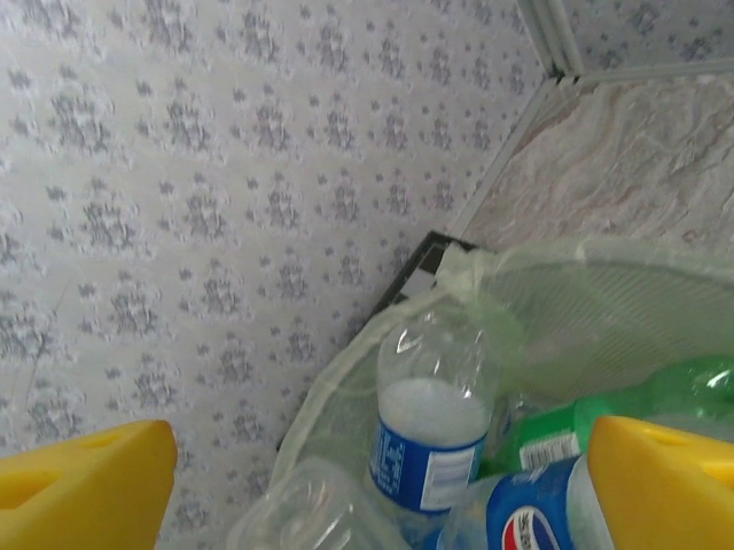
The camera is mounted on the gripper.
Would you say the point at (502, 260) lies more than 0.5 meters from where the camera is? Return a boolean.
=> False
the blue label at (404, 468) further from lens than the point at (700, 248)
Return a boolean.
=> False
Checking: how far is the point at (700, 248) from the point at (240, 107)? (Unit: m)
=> About 0.480 meters
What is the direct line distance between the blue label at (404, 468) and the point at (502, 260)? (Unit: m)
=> About 0.110 meters
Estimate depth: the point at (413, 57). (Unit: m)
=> About 0.566 meters
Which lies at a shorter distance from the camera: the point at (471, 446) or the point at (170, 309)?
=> The point at (471, 446)
